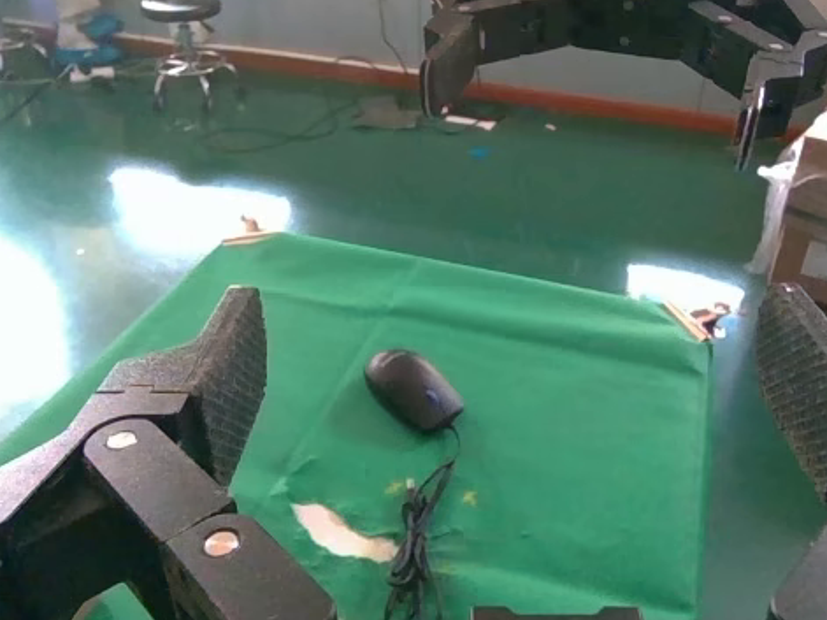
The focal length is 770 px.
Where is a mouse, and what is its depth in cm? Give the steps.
Position in the image: (409, 385)
Edge pixels: (377, 353), (449, 425)
Size in pixels = √((449 − 377)² + (425 − 353)²) = 102 px
True size ≈ 9.7 cm
Depth = focal length × true size ÷ size in pixels = 770 × 9.7 ÷ 102 = 73.2 cm
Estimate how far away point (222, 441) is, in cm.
12.9
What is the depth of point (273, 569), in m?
0.082
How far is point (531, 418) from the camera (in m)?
0.696
